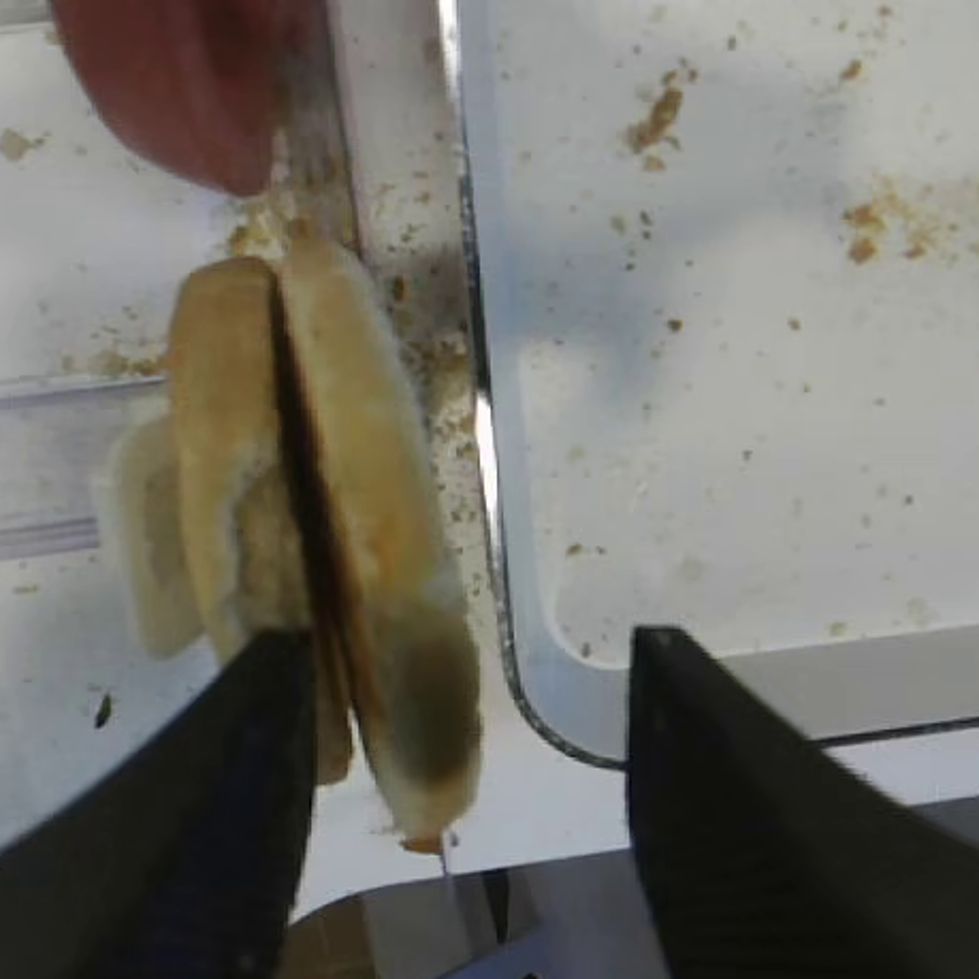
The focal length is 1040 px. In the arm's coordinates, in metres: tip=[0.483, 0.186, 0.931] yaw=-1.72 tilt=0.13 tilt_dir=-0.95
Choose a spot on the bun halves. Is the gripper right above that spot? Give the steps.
Bun halves: pixel (376, 502)
Going straight down, the gripper lands at: (468, 678)
Gap right in the picture ≈ -0.010 m
Gap up in the picture ≈ 0.023 m
Picture right, in the arm's axes = (cos(yaw), sin(yaw)) = (cos(-1.72), sin(-1.72)) = (-0.149, -0.989)
Picture up, in the arm's axes = (-sin(yaw), cos(yaw)) = (0.989, -0.149)
Move = gap right × picture right + gap up × picture up = -0.010 × (-0.149, -0.989) + 0.023 × (0.989, -0.149) = (0.024, 0.006) m
Target = tip + move = (0.483, 0.186) + (0.024, 0.006) = (0.507, 0.192) m
Length of the move = √(0.024² + 0.006²) = 0.025 m
Lined up (within 0.02 m)? 0.025 ≥ 0.02, so no
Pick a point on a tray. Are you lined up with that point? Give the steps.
Tray: pixel (495, 555)
Going straight down, the gripper lands at: (468, 678)
Gap right in the picture ≈ 0.015 m
Gap up in the picture ≈ -0.016 m (measured in the arm's xy plane; from this camera angle, the point appears above the landing spot)
Picture right, in the arm's axes = (cos(yaw), sin(yaw)) = (cos(-1.72), sin(-1.72)) = (-0.149, -0.989)
Picture up, in the arm's axes = (-sin(yaw), cos(yaw)) = (0.989, -0.149)
Move = gap right × picture right + gap up × picture up = 0.015 × (-0.149, -0.989) + (-0.016) × (0.989, -0.149) = (-0.018, -0.012) m
Target = tip + move = (0.483, 0.186) + (-0.018, -0.012) = (0.465, 0.174) m
Length of the move = √((-0.018)² + (-0.012)²) = 0.022 m
Lined up (within 0.02 m)? 0.022 ≥ 0.02, so no
